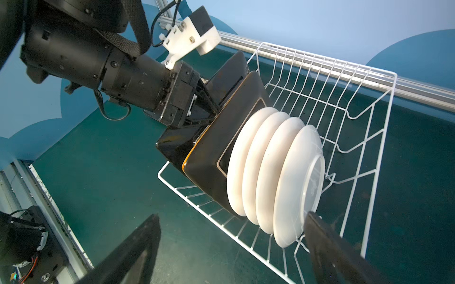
[request] What side-to-side motion aligns the claw with the outer square plate at pixel (172,145) (inches)? Number only. Count left as positive.
[reply] +3.0
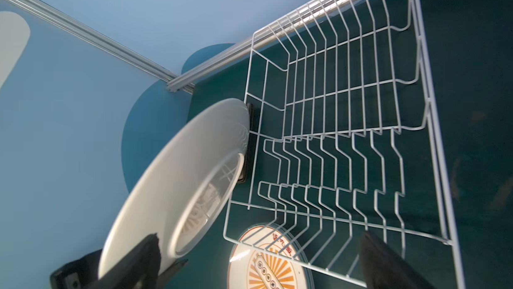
[request] What side-to-side motion aligns the claw with the orange sunburst plate at pixel (271,279) (inches)? Number only. Use signs: + is left.
[reply] -1.4
